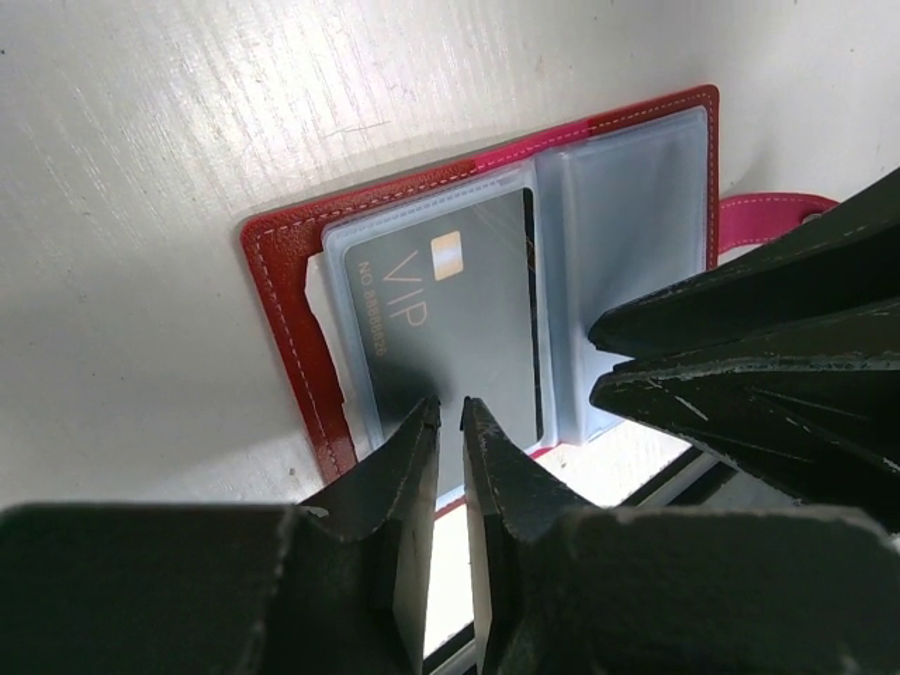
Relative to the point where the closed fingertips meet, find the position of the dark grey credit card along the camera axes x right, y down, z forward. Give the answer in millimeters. (-1, -32, -5)
